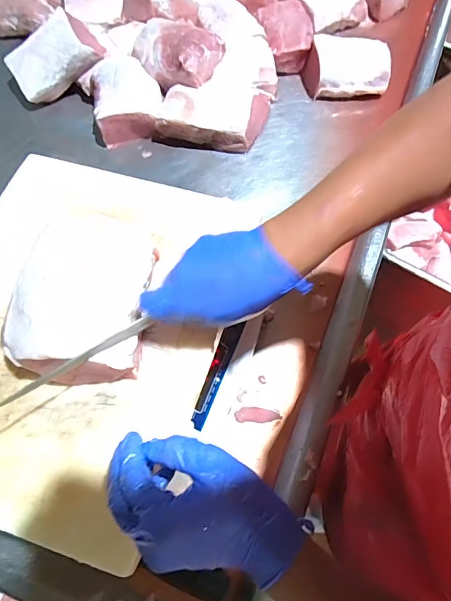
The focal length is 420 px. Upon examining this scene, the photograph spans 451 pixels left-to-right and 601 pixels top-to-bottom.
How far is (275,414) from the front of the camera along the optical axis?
555 millimetres

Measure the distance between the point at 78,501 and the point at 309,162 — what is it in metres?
0.642

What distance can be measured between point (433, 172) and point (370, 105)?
591 millimetres

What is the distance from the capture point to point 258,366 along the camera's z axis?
58.9 centimetres

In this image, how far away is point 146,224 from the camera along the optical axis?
0.475 meters

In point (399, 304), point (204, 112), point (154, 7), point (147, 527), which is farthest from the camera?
point (399, 304)

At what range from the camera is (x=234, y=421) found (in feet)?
1.853

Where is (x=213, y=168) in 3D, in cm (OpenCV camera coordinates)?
(-1.9, -23.7, 75.1)

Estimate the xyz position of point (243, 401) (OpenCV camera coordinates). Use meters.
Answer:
(0.026, 0.139, 0.569)

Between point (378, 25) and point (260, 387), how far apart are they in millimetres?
860

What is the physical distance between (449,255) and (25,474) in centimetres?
120.4

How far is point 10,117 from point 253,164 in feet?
1.633

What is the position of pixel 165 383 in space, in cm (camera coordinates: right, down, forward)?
(-7.9, 11.1, 56.1)

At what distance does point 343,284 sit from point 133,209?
33.0cm

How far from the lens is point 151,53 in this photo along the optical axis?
0.802 m

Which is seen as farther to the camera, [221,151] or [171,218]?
[221,151]

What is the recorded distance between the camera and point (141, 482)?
290mm

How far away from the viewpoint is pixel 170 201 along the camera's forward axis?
1.612 ft

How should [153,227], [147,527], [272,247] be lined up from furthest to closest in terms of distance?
[153,227]
[272,247]
[147,527]

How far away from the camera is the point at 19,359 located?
0.383 m

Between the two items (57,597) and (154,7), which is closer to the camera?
(57,597)

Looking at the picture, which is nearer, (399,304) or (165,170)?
(165,170)

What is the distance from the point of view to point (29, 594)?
48.0 cm
